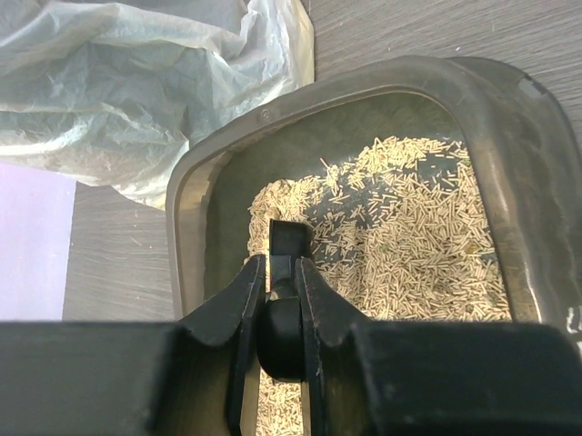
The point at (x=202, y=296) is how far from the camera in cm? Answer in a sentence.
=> It's about 28.7 cm away.
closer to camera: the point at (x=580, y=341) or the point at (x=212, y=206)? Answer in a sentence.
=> The closer one is the point at (x=580, y=341).
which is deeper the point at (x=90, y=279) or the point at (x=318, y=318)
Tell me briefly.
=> The point at (x=90, y=279), I'd say.
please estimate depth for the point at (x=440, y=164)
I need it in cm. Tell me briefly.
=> 24.2 cm from the camera.
